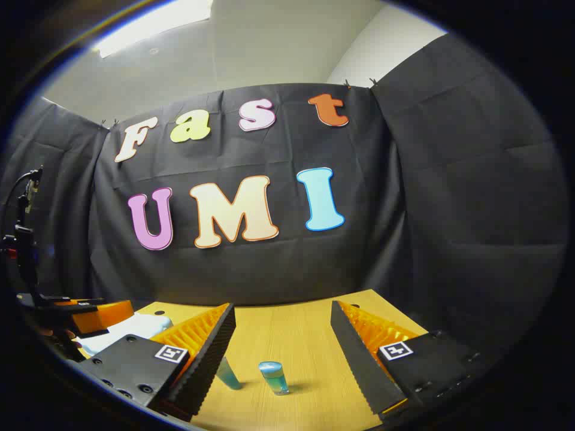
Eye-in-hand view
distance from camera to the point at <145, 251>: 29.7 inches
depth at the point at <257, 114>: 38.9 inches
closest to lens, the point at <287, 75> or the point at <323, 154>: the point at <323, 154>
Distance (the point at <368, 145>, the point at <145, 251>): 51.4 inches
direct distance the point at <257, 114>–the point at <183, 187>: 25.3 inches
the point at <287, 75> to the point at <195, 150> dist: 51.8 inches
